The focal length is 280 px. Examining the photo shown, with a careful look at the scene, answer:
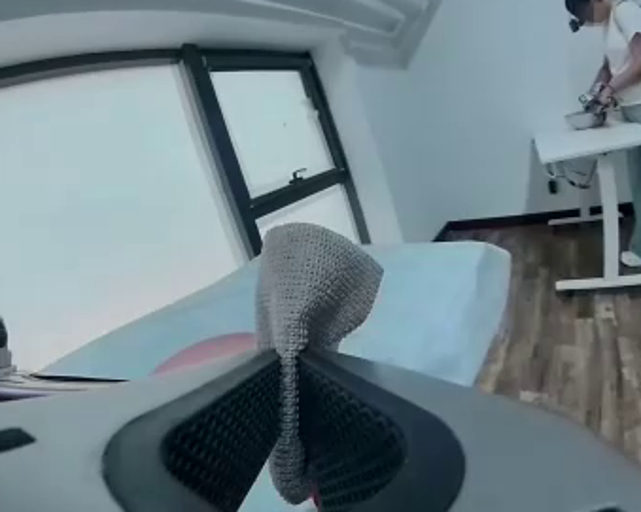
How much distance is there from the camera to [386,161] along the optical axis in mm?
1727

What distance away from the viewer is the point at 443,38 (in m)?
1.789

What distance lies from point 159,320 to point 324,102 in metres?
1.628

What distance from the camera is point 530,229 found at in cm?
202.9

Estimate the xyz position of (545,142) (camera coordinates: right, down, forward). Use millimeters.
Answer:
(1310, -593, 1343)

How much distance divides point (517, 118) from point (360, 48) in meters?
1.283

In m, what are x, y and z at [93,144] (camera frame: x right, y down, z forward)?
(-0.915, -0.425, 0.878)

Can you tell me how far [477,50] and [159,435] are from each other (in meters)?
2.586

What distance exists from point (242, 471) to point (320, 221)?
1696mm

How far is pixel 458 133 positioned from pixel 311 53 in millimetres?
1335

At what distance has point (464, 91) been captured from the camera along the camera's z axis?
1.911 metres

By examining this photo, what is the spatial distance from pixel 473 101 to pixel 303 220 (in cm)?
165.8

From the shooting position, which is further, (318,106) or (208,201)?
(318,106)

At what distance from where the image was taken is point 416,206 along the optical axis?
203.2 centimetres

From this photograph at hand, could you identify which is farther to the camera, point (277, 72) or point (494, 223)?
point (494, 223)

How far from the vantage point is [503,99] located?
1.765m

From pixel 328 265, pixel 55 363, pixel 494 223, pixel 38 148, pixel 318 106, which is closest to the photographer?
pixel 328 265

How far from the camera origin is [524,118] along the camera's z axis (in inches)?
68.53

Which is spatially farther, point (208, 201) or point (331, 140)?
point (331, 140)

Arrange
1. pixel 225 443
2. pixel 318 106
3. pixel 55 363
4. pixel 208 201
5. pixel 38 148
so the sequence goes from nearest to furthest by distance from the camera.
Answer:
pixel 225 443 < pixel 55 363 < pixel 38 148 < pixel 208 201 < pixel 318 106

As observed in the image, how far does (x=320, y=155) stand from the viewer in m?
1.776

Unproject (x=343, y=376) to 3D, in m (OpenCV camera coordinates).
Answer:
(0.007, 0.038, 0.088)

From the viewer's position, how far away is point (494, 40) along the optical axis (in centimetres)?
158.5
